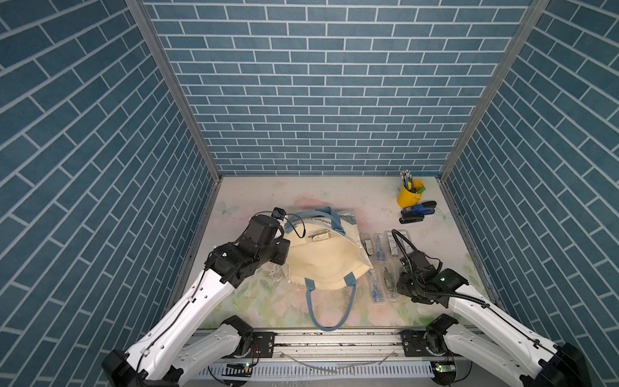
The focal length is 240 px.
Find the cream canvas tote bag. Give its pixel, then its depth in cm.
(327, 252), 96.6 cm
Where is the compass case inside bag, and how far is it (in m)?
(318, 237), 0.970 m
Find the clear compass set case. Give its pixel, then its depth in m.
(365, 238), 0.997 m
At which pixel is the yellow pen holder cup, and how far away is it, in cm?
(406, 199), 104.6 cm
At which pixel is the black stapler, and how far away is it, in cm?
(407, 217), 104.8 cm
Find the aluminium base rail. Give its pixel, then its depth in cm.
(300, 359), 73.1 cm
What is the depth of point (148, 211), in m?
0.781
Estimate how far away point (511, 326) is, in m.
0.470
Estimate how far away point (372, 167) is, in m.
1.251
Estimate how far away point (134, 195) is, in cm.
72.2
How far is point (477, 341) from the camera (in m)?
0.580
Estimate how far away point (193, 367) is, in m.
0.507
